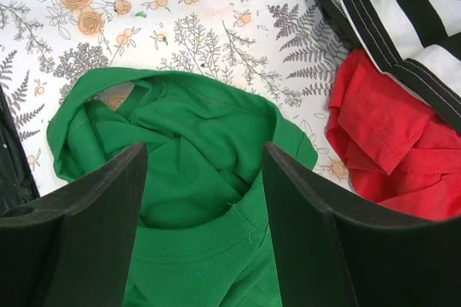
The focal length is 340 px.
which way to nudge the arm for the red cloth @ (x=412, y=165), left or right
Pretty sure it's right.
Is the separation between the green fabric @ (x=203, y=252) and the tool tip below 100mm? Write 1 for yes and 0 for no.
0
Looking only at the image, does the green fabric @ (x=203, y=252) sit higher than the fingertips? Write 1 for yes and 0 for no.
0.
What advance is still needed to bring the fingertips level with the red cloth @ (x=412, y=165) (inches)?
About 2.2in.
